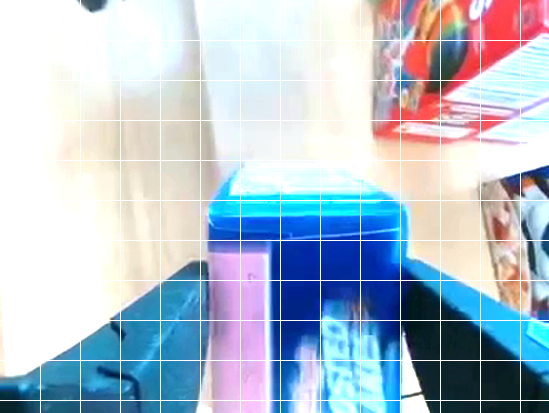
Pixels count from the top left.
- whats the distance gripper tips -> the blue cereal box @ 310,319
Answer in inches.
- It measures 0.6 inches.
